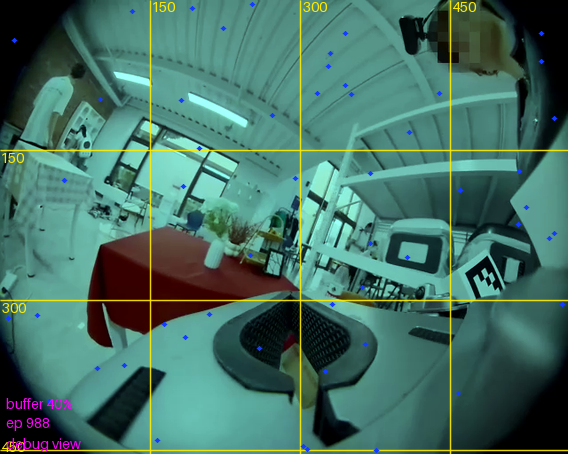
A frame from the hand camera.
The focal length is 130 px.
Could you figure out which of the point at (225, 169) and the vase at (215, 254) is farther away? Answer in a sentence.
Of the point at (225, 169) and the vase at (215, 254), the one with the larger depth is the point at (225, 169).
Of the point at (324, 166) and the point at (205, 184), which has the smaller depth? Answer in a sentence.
Out of the point at (324, 166) and the point at (205, 184), closest to the camera is the point at (205, 184).
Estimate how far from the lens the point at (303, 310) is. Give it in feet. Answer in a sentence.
From the viewpoint of this photo, the point at (303, 310) is 0.3 ft away.
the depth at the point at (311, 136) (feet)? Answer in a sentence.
From the viewpoint of this photo, the point at (311, 136) is 7.1 ft away.
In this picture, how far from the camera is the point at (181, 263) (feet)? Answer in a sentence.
The distance between the camera and the point at (181, 263) comes out to 1.3 ft.
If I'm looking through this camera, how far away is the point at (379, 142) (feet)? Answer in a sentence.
The camera sees the point at (379, 142) at a depth of 2.5 ft.
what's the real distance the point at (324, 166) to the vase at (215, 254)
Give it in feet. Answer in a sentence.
Measured point to point, the point at (324, 166) and the vase at (215, 254) are 17.5 ft apart.
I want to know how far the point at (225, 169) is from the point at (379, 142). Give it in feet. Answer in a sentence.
The distance separating the point at (225, 169) and the point at (379, 142) is roughly 12.5 ft.
